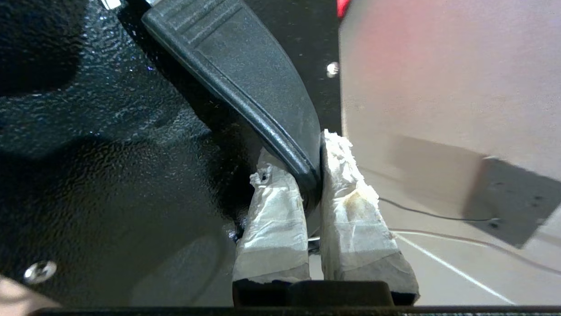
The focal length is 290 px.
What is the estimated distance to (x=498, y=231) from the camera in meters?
0.509

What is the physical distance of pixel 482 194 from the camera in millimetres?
470

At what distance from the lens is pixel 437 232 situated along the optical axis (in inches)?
25.18

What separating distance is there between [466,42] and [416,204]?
14.97 inches

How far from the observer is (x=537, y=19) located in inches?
10.49

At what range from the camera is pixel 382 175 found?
615mm

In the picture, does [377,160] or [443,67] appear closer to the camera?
[443,67]

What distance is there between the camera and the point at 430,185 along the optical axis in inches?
21.24

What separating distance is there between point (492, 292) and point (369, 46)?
0.638m

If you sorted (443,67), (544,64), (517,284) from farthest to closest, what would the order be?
(517,284), (443,67), (544,64)

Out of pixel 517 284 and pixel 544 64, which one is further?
pixel 517 284

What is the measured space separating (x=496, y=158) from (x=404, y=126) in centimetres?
13.4

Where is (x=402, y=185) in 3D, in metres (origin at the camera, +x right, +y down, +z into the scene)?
(0.250, 0.057, 0.597)

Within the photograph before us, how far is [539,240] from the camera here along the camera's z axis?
1.521ft

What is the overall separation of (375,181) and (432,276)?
0.295 m

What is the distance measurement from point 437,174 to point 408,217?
20.0cm

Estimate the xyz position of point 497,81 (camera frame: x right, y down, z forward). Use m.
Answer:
(0.247, -0.087, 0.329)

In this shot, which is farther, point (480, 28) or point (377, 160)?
point (377, 160)

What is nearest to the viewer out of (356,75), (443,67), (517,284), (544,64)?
(544,64)

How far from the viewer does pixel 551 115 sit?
0.317 m

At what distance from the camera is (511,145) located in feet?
1.232

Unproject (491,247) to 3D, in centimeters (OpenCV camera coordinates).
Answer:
(40.7, 17.2, 55.5)

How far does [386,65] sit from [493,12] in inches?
5.49
